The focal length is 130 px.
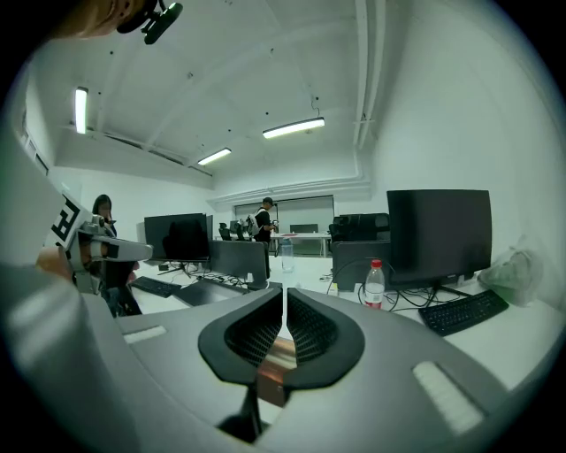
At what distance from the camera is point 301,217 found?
4.00 metres

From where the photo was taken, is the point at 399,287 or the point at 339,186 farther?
the point at 339,186

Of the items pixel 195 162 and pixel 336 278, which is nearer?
pixel 336 278

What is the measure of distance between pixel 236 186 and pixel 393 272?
4838mm

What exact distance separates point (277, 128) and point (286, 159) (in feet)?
5.12

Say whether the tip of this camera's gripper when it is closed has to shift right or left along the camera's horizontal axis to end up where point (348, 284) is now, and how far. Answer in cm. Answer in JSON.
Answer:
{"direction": "right", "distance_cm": 31.4}

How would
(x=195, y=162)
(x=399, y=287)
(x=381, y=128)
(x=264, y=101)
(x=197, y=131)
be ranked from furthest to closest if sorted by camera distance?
(x=195, y=162), (x=197, y=131), (x=264, y=101), (x=381, y=128), (x=399, y=287)

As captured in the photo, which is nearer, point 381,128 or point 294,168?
point 381,128

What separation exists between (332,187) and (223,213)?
401.1 centimetres

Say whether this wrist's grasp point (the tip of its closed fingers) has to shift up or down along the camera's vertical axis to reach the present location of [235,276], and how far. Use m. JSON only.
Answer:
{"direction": "down", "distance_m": 0.306}

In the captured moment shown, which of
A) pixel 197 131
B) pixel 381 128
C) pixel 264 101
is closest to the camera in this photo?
pixel 381 128

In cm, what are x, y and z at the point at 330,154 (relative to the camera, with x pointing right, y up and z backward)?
(121.1, 183.4, -320.8)

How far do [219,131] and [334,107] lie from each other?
2.71 m

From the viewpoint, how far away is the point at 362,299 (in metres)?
0.50

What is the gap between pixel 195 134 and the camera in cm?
266.8

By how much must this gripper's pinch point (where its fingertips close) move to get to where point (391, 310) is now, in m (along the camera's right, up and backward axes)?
(0.383, -0.253, -0.239)

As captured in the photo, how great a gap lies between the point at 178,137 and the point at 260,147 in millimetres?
2315

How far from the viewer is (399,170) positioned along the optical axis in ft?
5.05

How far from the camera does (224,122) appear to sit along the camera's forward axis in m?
2.48

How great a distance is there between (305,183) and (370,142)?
75.02 inches

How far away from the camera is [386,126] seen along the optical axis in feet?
5.26

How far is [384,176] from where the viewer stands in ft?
7.00

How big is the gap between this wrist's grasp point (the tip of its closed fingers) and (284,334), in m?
0.41

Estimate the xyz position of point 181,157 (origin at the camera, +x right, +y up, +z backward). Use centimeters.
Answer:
(-347.9, 224.9, -357.6)

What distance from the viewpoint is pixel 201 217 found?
852 millimetres

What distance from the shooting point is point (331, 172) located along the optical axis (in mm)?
3248

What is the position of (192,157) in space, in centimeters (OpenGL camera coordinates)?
(-309.6, 223.2, -368.3)
